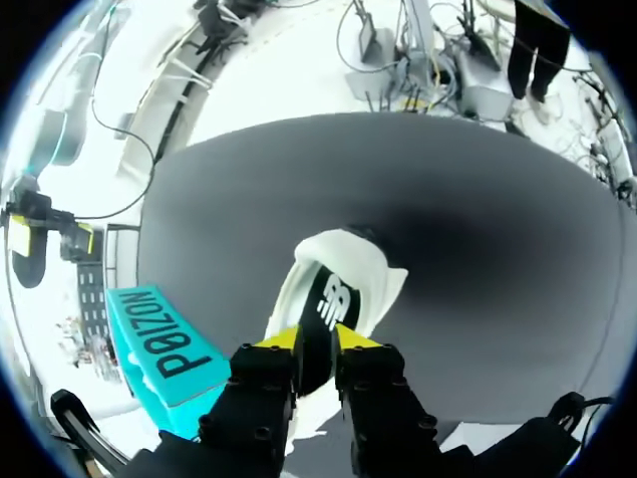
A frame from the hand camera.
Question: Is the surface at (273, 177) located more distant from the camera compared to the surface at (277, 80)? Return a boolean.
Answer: false

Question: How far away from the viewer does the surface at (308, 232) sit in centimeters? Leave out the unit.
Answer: 25.7

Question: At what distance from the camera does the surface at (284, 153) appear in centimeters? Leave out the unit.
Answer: 28.6

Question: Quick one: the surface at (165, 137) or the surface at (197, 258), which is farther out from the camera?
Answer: surface at (165, 137)

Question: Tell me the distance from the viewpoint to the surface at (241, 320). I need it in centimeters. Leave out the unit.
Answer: 29.8

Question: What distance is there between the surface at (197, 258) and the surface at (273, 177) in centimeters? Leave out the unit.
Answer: 22.2

